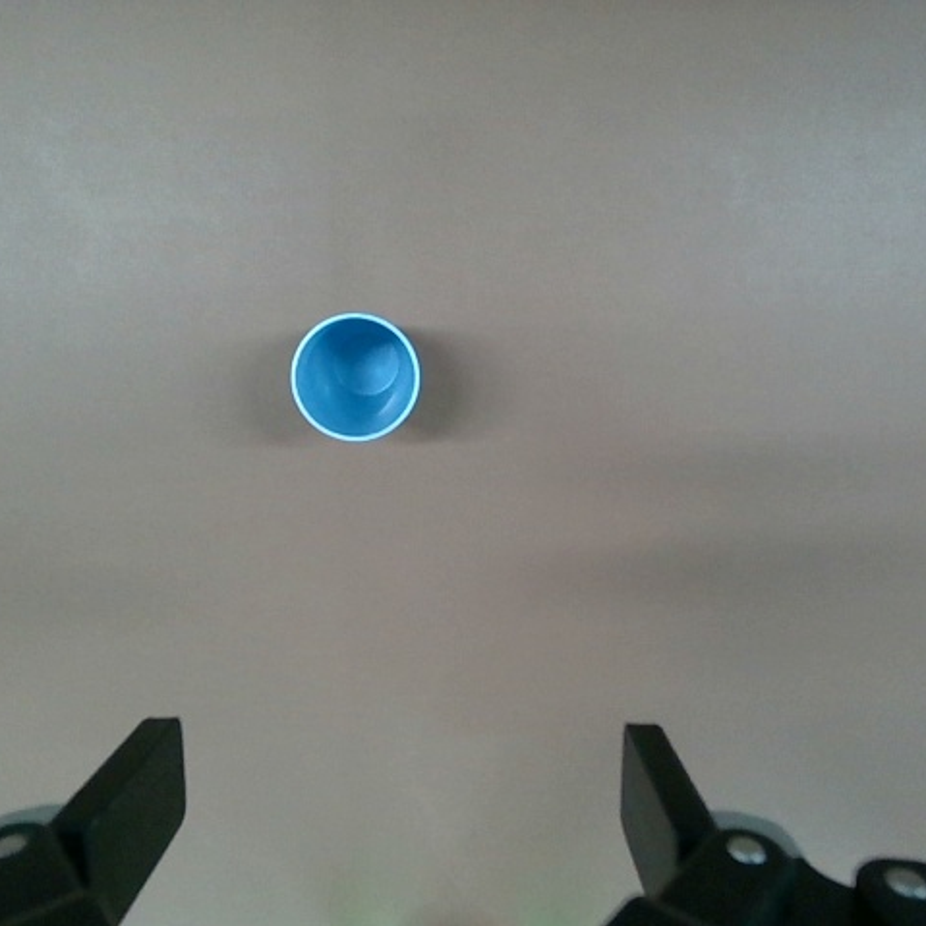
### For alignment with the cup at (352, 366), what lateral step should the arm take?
6.4 centimeters to the left.

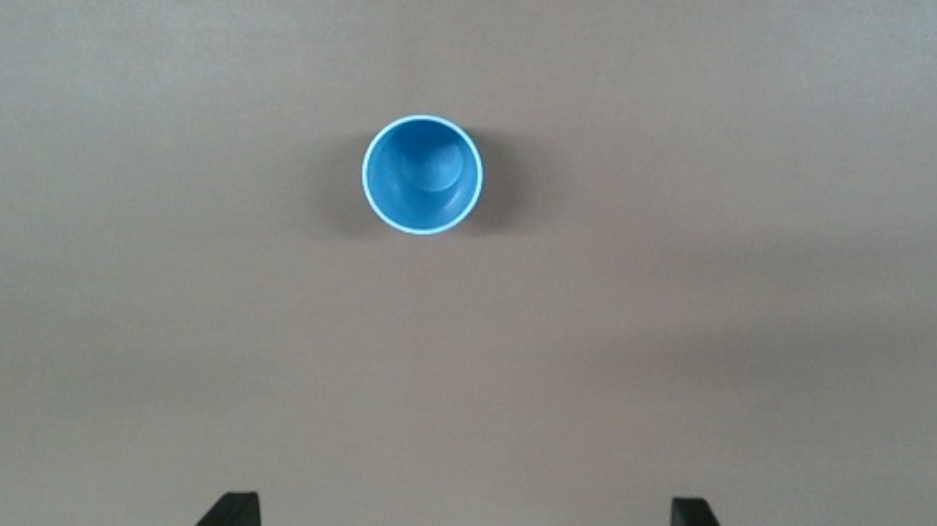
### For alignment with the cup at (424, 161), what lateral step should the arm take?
6.0 centimeters to the left.

